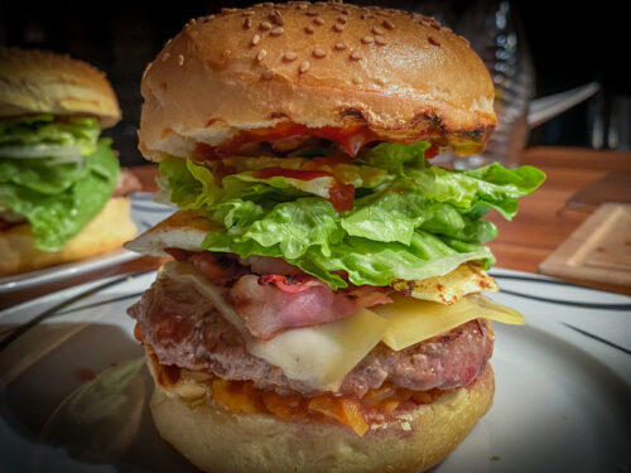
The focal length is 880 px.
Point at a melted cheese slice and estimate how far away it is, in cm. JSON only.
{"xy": [348, 332], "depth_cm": 26.8}
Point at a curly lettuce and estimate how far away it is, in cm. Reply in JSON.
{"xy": [365, 233], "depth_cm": 27.0}
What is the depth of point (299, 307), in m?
0.267
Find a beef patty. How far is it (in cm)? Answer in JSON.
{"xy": [230, 356], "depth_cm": 27.0}
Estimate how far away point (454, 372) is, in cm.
27.8
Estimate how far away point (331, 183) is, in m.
0.273
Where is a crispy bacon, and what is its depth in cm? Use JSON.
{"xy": [295, 302], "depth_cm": 26.7}
